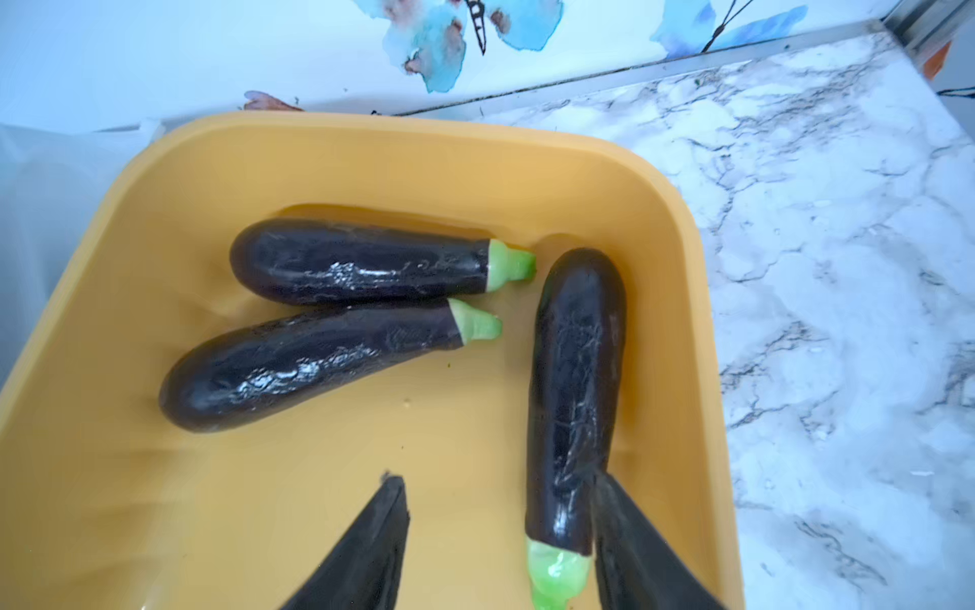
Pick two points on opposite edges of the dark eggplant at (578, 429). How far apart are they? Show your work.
Physical size: about 3.8 cm
Opposite edges: (528, 425), (612, 433)
Apparent size = sqrt((612 - 528)^2 + (433 - 425)^2) = 84 px
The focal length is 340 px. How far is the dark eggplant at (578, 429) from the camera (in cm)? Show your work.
Depth = focal length * physical size / apparent size = 340 * 3.8 / 84 = 15.4 cm
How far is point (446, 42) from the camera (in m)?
0.227
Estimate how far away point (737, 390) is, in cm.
18.5
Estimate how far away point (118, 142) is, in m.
0.229
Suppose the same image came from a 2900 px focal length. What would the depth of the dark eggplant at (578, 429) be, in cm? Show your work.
Depth = focal length * physical size / apparent size = 2900 * 3.8 / 84 = 131.2 cm
